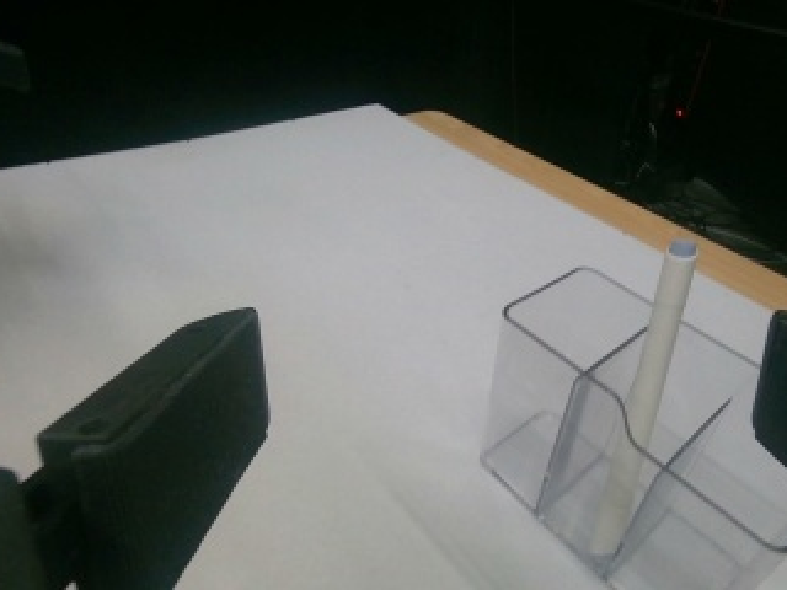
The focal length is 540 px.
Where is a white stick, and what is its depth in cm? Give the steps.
Pixel: (680, 259)
Endpoints: (603, 556), (684, 242)
Apparent span = sqrt((684 - 603)**2 + (556 - 242)**2) = 324 px
Actual span ~ 13.7 cm
Distance = focal length * actual span / apparent span = 540 * 13.7 / 324 = 22.8 cm
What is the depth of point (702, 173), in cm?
204.8
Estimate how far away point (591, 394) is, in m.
0.20
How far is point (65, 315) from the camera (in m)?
0.34
